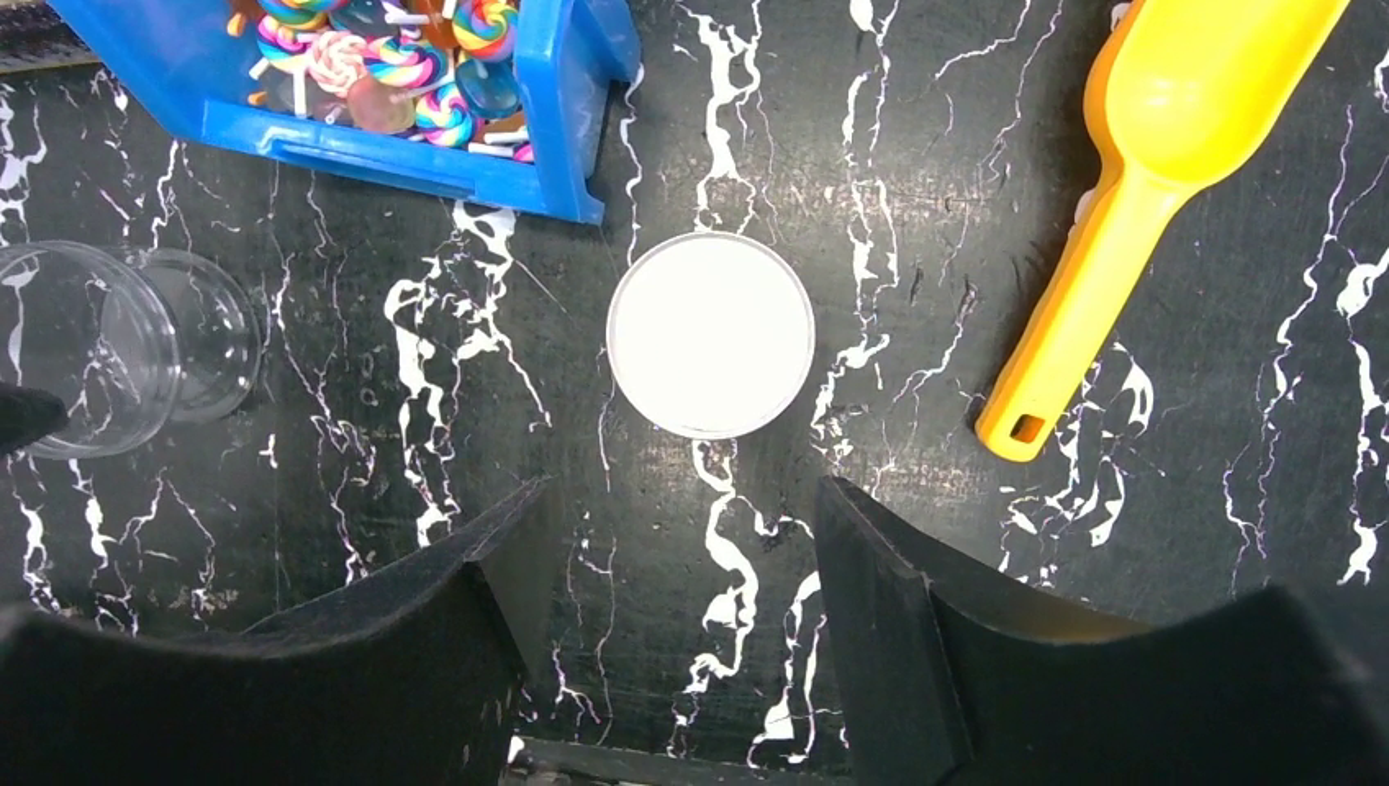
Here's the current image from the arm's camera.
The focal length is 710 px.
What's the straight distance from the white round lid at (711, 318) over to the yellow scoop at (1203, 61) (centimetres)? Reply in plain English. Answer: Straight line: 19.3 cm.
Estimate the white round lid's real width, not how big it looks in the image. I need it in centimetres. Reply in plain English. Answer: Maybe 8.5 cm.
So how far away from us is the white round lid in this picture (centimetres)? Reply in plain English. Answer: It's about 29.6 cm away.
